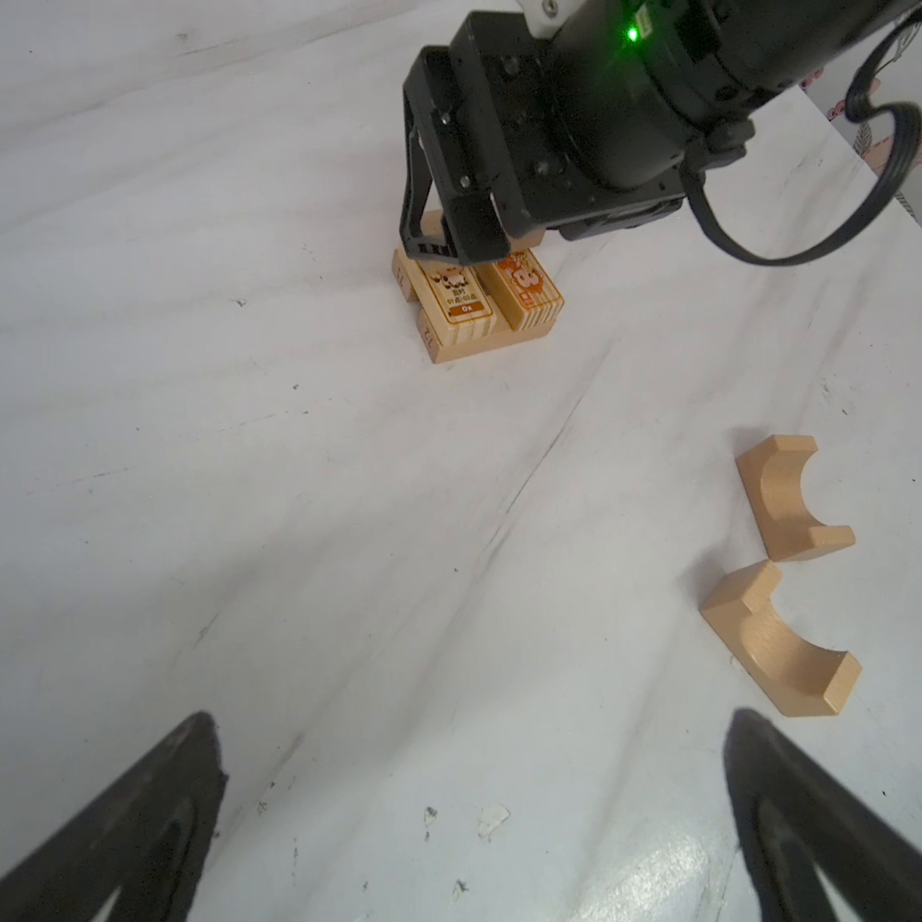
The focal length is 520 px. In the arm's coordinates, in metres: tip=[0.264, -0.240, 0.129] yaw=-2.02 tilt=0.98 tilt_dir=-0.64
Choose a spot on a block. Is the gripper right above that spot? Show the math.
Block: pixel (771, 465)
Where the gripper would land: (384, 747)
Error right in the image ≈ 0.201 m
Error up in the image ≈ 0.126 m
Image right, in the arm's axes = (cos(yaw), sin(yaw)) = (cos(-2.02), sin(-2.02)) = (-0.434, -0.901)
Image up, in the arm's axes = (-sin(yaw), cos(yaw)) = (0.901, -0.434)
Move = error right · image right + error up · image up = 0.201 · (-0.434, -0.901) + 0.126 · (0.901, -0.434) = (0.026, -0.236) m
Goal = tip + move = (0.264, -0.240) + (0.026, -0.236) = (0.290, -0.476) m
Length of the move = √(0.026² + (-0.236)²) = 0.237 m
Lined up (within 0.02 m)? 0.237 ≥ 0.02, so no
